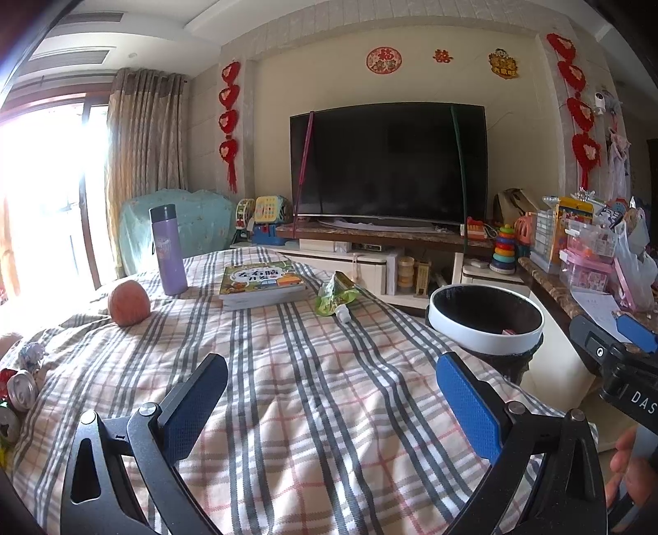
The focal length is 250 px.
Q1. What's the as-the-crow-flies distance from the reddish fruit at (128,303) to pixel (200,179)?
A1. 231.3 cm.

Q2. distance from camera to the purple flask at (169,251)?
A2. 46.5 cm.

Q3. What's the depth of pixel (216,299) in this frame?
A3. 46.5 cm.

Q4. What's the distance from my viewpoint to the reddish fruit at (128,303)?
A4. 35.5 cm.

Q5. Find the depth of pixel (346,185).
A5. 147.5 cm.

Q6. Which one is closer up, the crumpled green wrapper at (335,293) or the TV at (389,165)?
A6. The crumpled green wrapper.

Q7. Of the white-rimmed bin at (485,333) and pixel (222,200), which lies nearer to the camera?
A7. The white-rimmed bin at (485,333).

